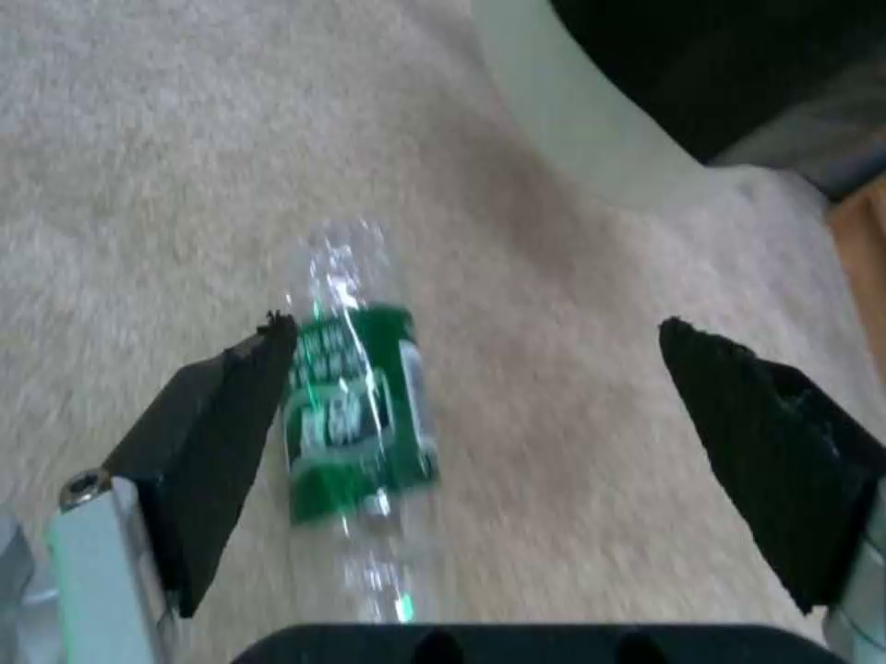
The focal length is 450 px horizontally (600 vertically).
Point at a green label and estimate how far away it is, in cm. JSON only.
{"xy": [358, 434], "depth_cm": 15.6}
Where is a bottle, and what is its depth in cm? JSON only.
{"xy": [367, 554], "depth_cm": 16.0}
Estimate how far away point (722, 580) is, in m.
0.290
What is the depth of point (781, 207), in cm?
56.7
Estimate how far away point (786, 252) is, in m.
0.529
